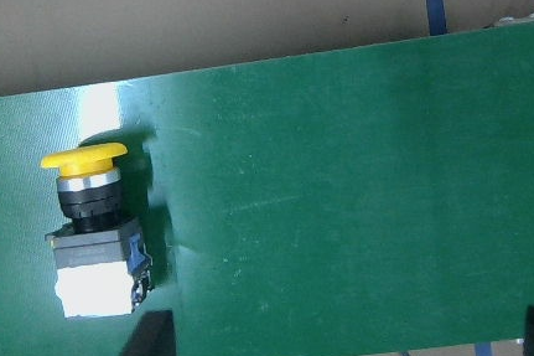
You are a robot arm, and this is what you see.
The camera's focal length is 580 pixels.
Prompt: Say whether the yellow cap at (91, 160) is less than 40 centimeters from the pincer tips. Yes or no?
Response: Yes.

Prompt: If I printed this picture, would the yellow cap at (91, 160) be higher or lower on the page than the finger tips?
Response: Higher.

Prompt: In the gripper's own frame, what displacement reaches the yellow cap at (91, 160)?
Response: Left: 11.4 centimeters, up: 2.2 centimeters and forward: 12.0 centimeters.

